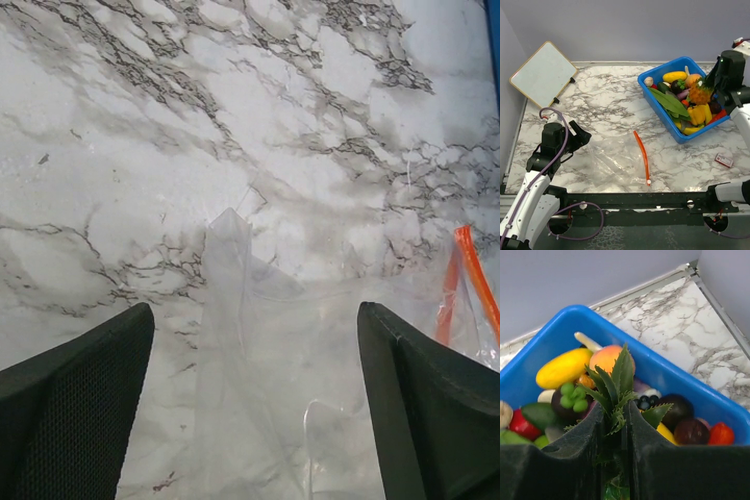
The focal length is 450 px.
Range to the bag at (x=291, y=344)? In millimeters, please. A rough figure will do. 303 millimeters
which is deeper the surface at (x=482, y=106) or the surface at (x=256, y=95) The surface at (x=482, y=106)
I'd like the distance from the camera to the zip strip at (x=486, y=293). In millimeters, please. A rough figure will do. 414 millimeters
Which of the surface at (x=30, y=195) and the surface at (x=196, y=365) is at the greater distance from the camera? The surface at (x=196, y=365)
